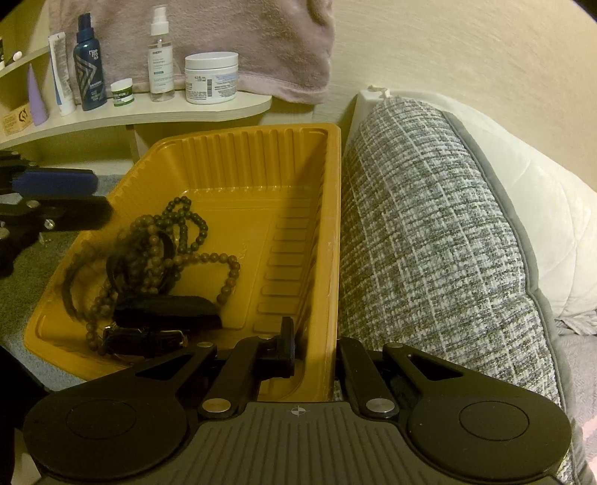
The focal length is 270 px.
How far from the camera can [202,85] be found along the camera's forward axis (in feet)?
0.813

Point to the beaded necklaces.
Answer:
(179, 245)

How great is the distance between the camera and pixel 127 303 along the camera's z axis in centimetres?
15.6

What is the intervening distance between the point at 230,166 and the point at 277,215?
0.082 m

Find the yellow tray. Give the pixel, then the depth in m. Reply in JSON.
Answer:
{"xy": [239, 164], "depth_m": 0.284}

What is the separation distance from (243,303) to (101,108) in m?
0.339

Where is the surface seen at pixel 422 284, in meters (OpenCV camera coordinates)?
(0.073, 0.016, 0.154)

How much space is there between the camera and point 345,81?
33.1 cm

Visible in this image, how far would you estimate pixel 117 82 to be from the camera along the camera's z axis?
0.831 ft

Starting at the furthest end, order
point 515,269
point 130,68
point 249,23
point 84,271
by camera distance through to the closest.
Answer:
point 130,68 > point 249,23 > point 84,271 > point 515,269

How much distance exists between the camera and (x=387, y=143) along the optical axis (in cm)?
20.0

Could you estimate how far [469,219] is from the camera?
149 millimetres

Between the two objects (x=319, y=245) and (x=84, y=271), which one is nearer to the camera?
(x=319, y=245)

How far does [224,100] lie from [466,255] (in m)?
0.283

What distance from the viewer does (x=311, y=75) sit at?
0.287 meters

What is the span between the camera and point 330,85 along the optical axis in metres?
0.338

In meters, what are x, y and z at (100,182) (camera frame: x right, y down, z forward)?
(-0.270, -0.103, 0.302)

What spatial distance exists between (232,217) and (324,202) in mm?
132

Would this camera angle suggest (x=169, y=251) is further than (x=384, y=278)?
Yes
